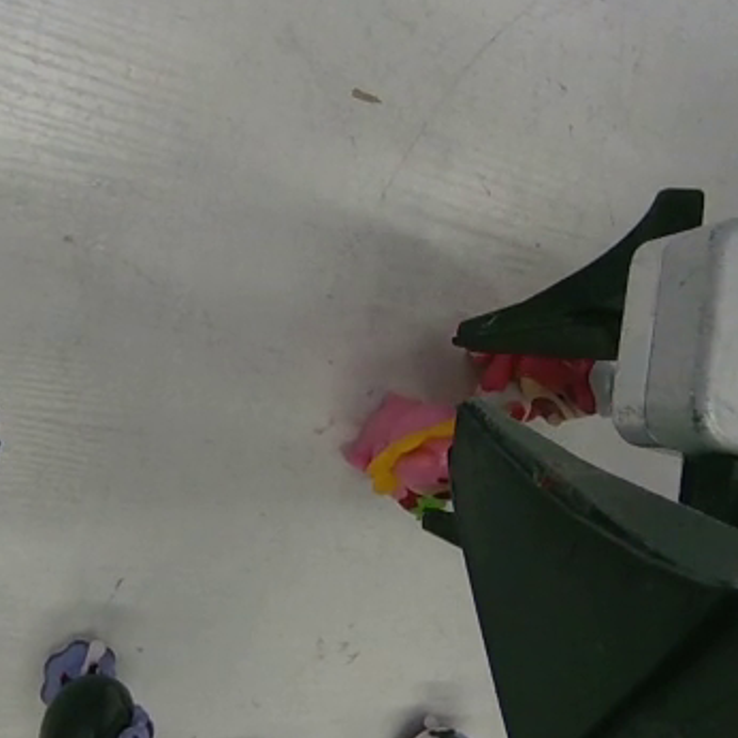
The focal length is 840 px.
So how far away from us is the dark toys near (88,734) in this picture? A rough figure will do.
Around 276 mm.
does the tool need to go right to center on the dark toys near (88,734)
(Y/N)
N.
